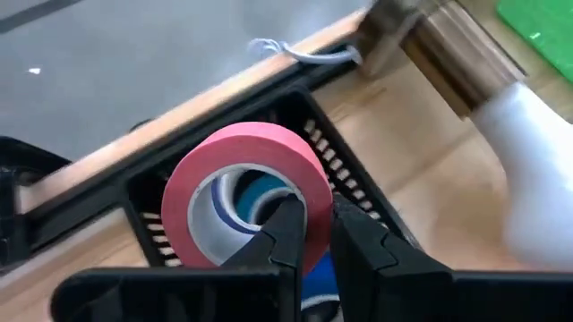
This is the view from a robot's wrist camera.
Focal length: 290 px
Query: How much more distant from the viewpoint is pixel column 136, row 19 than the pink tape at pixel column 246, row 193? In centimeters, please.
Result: 111.8 centimeters
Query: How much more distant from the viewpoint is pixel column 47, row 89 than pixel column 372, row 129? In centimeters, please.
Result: 91.8 centimeters
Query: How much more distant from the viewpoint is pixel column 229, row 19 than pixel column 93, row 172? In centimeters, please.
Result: 110.3 centimeters
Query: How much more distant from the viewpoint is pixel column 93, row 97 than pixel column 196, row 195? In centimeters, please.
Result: 103.6 centimeters
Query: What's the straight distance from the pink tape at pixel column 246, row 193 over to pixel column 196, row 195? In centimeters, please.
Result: 5.6 centimeters
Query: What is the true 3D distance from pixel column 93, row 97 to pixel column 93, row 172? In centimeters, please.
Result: 116.8 centimeters
